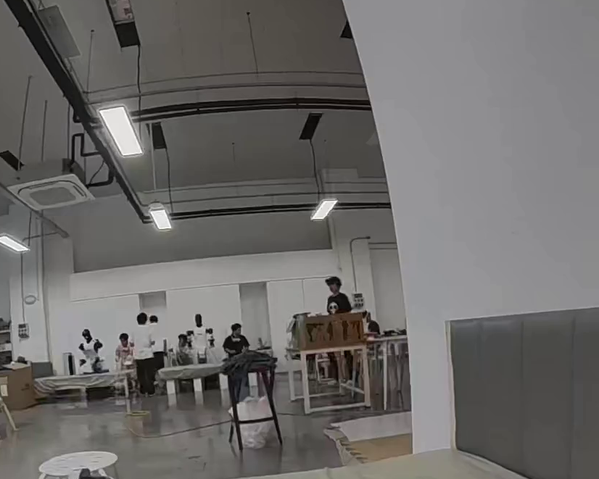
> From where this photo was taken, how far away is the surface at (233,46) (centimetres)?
592.2
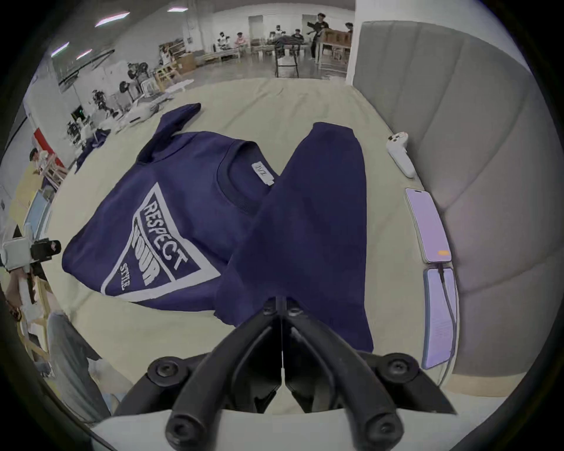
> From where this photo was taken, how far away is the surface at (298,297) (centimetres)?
18.3
